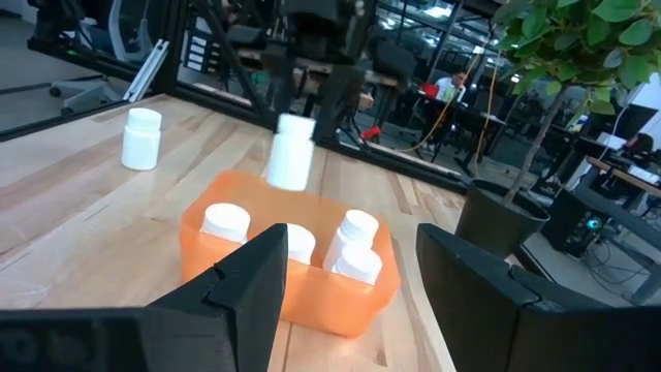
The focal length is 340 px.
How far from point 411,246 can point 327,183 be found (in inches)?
7.24

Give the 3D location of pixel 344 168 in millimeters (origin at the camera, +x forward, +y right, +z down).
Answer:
(680, 31, -34)

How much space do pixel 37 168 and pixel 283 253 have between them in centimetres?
39.9

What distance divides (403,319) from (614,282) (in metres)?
3.630

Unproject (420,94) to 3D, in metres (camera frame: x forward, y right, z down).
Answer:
(4.175, 1.144, -1.135)

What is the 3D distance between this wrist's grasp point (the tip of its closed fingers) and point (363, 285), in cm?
17.0

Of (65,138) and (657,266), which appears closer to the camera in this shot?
(65,138)

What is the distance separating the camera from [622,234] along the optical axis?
127.42 inches

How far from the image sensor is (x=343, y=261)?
0.282 meters

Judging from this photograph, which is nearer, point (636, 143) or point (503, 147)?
point (636, 143)

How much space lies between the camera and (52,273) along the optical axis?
0.257 m

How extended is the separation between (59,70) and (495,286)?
4022 millimetres

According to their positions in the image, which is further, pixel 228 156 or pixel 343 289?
pixel 228 156

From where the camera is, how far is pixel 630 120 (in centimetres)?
345.3

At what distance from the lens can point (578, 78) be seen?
1.301 ft

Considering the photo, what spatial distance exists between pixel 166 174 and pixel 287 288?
0.258 metres

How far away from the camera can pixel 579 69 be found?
0.389 metres

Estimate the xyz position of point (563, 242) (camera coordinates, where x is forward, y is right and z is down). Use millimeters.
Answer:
(3243, 2284, 549)

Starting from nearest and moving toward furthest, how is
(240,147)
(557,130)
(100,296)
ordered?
(100,296), (240,147), (557,130)

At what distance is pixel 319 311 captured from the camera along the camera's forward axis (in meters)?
0.285

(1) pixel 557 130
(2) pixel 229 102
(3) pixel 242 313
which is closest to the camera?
(3) pixel 242 313

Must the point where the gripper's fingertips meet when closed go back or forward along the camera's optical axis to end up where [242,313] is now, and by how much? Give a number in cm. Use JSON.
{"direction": "back", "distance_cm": 4.2}

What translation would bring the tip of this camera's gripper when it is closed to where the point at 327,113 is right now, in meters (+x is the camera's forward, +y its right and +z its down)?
(0.202, -0.011, -0.086)

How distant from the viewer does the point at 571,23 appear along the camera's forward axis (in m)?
0.383

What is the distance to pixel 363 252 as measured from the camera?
0.292m

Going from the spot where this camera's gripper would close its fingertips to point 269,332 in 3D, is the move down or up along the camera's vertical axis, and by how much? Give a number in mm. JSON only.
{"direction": "down", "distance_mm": 19}

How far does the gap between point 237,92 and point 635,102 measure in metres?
4.341
